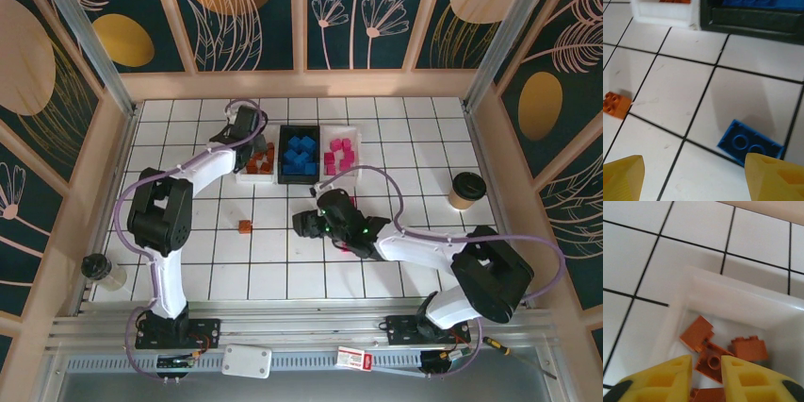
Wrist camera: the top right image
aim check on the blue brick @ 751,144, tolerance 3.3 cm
no

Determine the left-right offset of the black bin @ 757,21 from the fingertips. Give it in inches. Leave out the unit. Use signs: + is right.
2.6

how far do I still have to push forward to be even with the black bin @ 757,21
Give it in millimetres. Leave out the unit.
119

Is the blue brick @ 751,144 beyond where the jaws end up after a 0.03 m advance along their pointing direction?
yes

